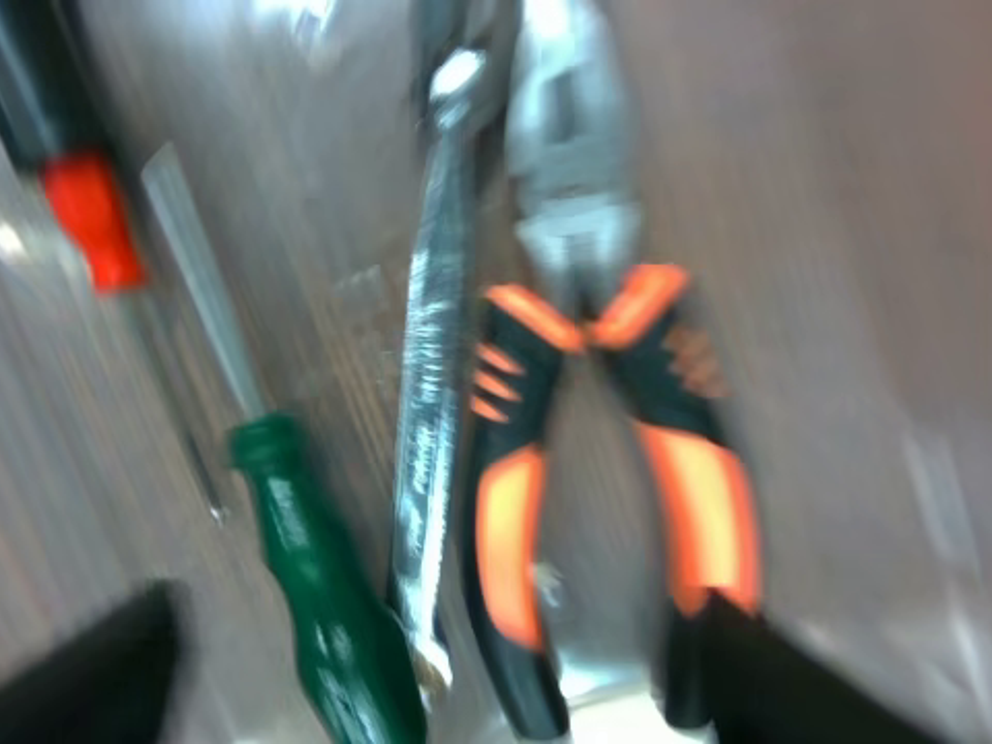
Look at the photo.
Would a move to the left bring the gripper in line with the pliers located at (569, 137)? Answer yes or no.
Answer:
No
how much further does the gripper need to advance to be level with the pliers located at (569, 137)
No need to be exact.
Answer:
6 centimeters along the approach axis.
